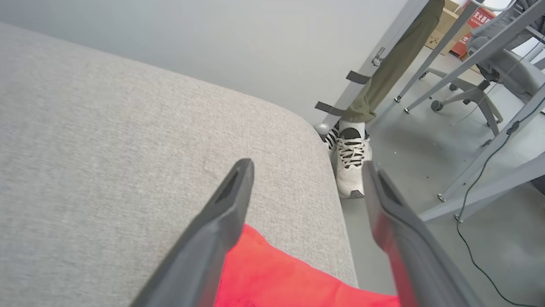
At what distance from the camera does the surface at (435, 250) appear, in meters? Answer in a sentence.

Relative to the camera, the surface at (435, 250) sits at a depth of 0.066m.

Compare the depth of the surface at (245, 70) and the surface at (14, 149). Which is farther? Answer in a sentence.

Of the surface at (245, 70) and the surface at (14, 149), the more distant from the viewpoint is the surface at (245, 70).

Which one is closer up, the surface at (294, 54) or the surface at (44, 147)? Answer in a sentence.

Of the surface at (294, 54) and the surface at (44, 147), the lower depth value goes to the surface at (44, 147).

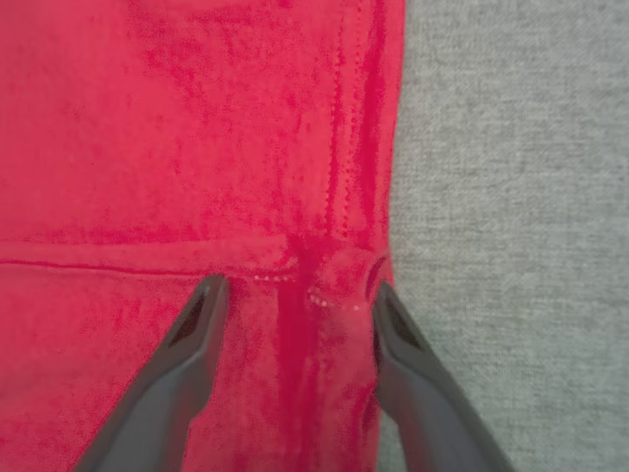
At what distance from the camera does the surface at (408, 86) appear, in meters? Answer in a sentence.

Relative to the camera, the surface at (408, 86) sits at a depth of 0.115m.

